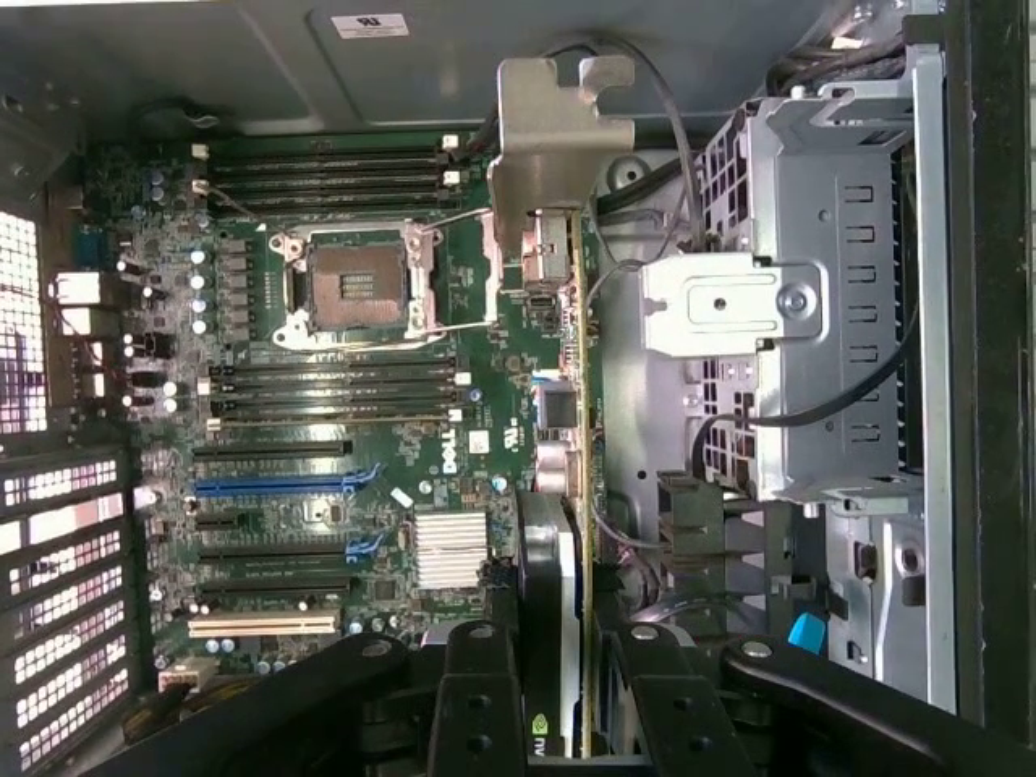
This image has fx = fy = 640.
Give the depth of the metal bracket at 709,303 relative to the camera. 30.2 cm
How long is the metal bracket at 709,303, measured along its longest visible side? 8.7 cm
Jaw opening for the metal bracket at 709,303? 4.8 cm
